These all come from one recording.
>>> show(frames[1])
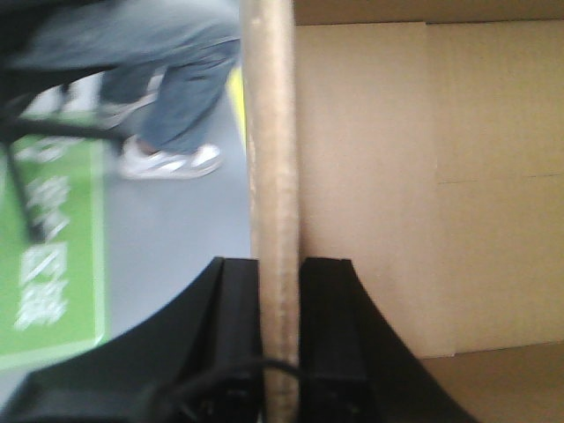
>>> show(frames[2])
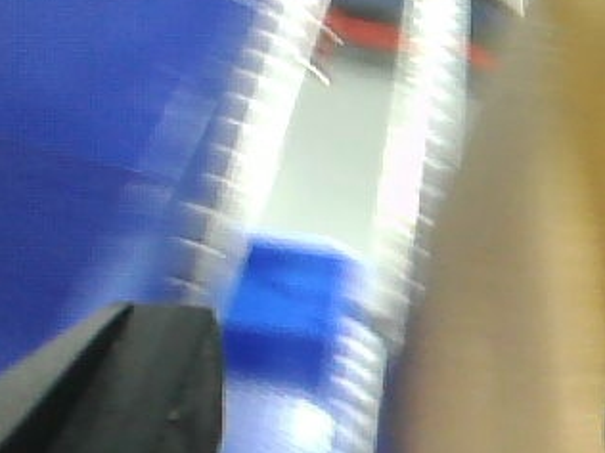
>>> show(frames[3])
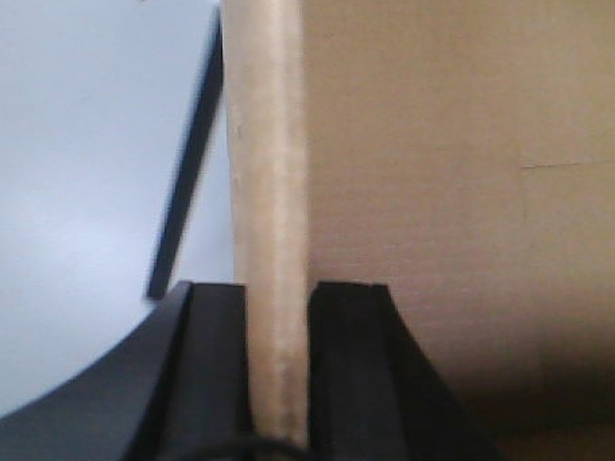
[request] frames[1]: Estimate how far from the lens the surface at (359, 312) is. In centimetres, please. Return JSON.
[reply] {"answer_cm": 9.1}
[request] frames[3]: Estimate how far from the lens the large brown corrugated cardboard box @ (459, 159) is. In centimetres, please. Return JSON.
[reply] {"answer_cm": 32.8}
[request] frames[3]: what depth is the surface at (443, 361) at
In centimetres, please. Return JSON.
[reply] {"answer_cm": 31.6}
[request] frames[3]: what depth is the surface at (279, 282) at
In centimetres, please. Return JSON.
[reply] {"answer_cm": 9.5}
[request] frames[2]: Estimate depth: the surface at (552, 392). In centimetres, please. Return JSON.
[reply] {"answer_cm": 24.3}
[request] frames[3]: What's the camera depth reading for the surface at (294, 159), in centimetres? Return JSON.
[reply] {"answer_cm": 9.0}
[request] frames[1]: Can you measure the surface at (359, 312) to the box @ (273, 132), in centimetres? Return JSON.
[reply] {"answer_cm": 4.1}
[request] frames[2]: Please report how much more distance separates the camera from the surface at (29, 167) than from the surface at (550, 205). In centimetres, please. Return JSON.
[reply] {"answer_cm": 36.4}
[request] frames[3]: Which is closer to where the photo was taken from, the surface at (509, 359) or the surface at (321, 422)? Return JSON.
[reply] {"answer": "surface at (321, 422)"}
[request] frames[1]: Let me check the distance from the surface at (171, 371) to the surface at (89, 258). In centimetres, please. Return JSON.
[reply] {"answer_cm": 104.6}
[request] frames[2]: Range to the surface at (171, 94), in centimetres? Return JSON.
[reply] {"answer_cm": 62.3}
